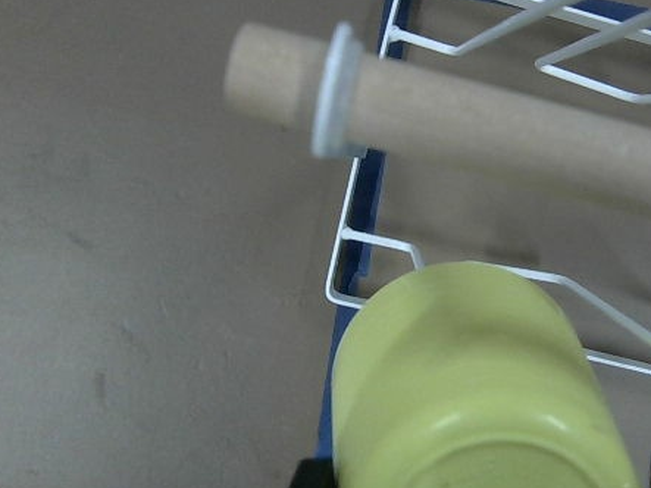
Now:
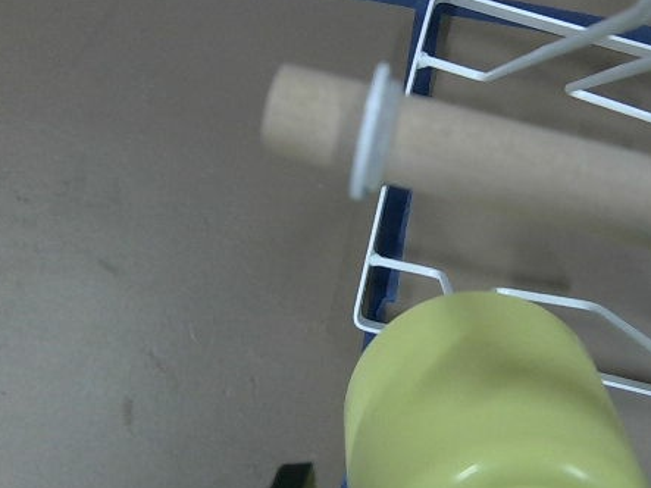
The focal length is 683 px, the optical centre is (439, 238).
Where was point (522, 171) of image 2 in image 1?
[479, 129]
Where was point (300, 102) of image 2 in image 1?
[262, 59]
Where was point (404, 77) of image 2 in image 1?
[375, 48]
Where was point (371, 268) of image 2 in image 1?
[343, 241]
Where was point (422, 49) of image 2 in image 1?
[393, 22]
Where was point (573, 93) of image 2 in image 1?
[542, 68]
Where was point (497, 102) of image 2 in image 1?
[468, 77]
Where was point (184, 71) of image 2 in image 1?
[153, 43]
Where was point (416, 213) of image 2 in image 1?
[388, 190]
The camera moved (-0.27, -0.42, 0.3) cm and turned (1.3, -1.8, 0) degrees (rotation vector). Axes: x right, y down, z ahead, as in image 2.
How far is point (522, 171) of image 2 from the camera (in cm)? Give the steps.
Match in image 1: (479, 129)
Lens distortion: small
With the camera's turn undone = (479, 129) rotated by (-1.3, 1.8, 0) degrees = (500, 145)
Disparity in y = 145 − 171 = -26 px
Pixels from centre = 145 − 238 = -93 px
Depth = (focal length × move down − pixels from centre × move ahead) / disparity = (683 × (-0.42) − (-93) × 0.3) / (-26) = (-286.86 − (-27.9)) / (-26) = -258.96 / (-26) = 10.0 cm
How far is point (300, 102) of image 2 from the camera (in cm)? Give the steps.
Match in image 1: (262, 59)
Lens distortion: small
With the camera's turn undone = (262, 59) rotated by (-1.3, 1.8, 0) degrees = (286, 77)
Disparity in y = 77 − 102 = -25 px
Pixels from centre = 77 − 238 = -161 px
Depth = (focal length × move down − pixels from centre × move ahead) / disparity = (683 × (-0.42) − (-161) × 0.3) / (-25) = (-286.86 − (-48.3)) / (-25) = -238.56 / (-25) = 9.5 cm
